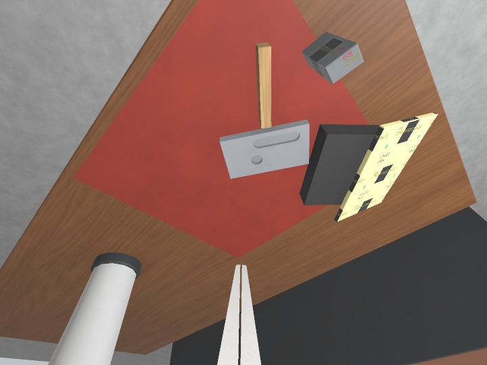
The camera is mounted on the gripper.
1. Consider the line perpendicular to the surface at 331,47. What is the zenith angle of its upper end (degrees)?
Approximately 90°
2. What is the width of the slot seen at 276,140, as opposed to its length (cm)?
Approximately 1.4 cm
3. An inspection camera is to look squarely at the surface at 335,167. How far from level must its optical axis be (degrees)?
Approximately 90°
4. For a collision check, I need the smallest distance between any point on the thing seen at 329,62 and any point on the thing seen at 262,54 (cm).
Approximately 3.5 cm
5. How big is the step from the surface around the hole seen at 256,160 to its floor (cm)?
Approximately 0.5 cm
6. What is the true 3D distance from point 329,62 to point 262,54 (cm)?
Approximately 6.4 cm
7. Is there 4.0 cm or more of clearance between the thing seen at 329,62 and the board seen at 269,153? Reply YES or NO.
YES
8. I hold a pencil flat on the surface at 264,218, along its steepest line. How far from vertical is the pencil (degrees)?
Approximately 90°
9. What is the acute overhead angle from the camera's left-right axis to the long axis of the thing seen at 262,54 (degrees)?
Approximately 85°
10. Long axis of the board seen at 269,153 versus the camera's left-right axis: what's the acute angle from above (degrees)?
Approximately 11°
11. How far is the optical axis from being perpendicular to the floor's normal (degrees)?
Approximately 49°
